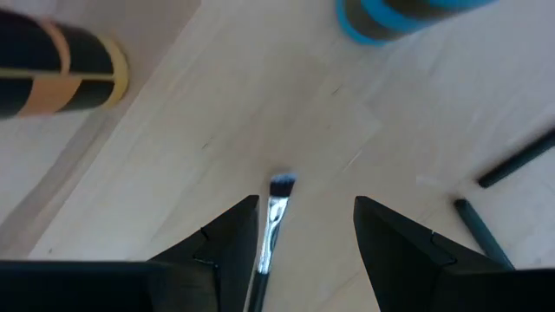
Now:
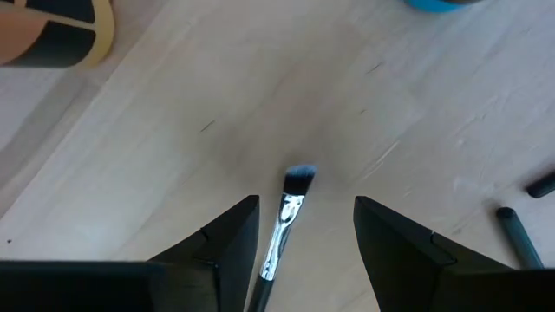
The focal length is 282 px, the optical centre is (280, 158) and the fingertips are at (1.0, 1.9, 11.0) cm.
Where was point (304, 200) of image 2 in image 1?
[288, 201]
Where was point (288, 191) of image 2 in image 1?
[274, 194]
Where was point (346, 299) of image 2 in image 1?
[333, 287]
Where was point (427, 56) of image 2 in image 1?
[377, 80]
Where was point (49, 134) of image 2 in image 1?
[82, 159]
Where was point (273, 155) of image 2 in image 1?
[261, 163]
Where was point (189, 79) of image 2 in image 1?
[190, 107]
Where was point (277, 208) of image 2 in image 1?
[267, 209]
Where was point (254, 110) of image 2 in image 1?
[243, 129]
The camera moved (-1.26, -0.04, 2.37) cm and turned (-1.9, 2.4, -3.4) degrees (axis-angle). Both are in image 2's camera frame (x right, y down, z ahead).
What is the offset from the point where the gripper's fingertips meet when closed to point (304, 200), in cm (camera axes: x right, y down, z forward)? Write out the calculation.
In image 1: (288, 201)
Lens distortion: small
Corrected for the turn = (288, 201) rotated by (1.9, -2.4, 3.4) degrees = (274, 192)
Shift in x = 274 − 304 = -30 px
Pixels from centre = 274 − 280 = -6 px
Depth = (focal length × move right − pixels from centre × move ahead) / shift = (282 × (-1.26) − (-6) × 2.37) / (-30) = (-355.32 − (-14.22)) / (-30) = -341.1 / (-30) = 11.4 cm
Right of the camera = (x − centre x) × depth / focal length = (304 − 280) × 11.4 / 282 = 1.0 cm
Down from the camera = (y − centre y) × depth / focal length = (200 − 158) × 11.4 / 282 = 1.7 cm
Offset = (right, down, depth) − fingertips = (1.0, 1.7, 11.4) − (1.0, 1.9, 11.0) = (0.0, -0.2, 0.4) cm
Would closing now pinch that exact spot? yes
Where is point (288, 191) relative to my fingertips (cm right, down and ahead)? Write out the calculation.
In image 1: (274, 194)
Lens distortion: small
Corrected for the turn = (274, 194) rotated by (1.9, -2.4, 3.4) degrees = (260, 184)
Shift in x = 260 − 288 = -28 px
Pixels from centre = 260 − 280 = -20 px
Depth = (focal length × move right − pixels from centre × move ahead) / shift = (282 × (-1.26) − (-20) × 2.37) / (-28) = (-355.32 − (-47.4)) / (-28) = -307.92 / (-28) = 11.0 cm
Right of the camera = (x − centre x) × depth / focal length = (288 − 280) × 11.0 / 282 = 0.3 cm
Down from the camera = (y − centre y) × depth / focal length = (191 − 158) × 11.0 / 282 = 1.3 cm
Offset = (right, down, depth) − fingertips = (0.3, 1.3, 11.0) − (1.0, 1.9, 11.0) = (-0.7, -0.6, 0.0) cm
Would closing now pinch that exact spot? yes
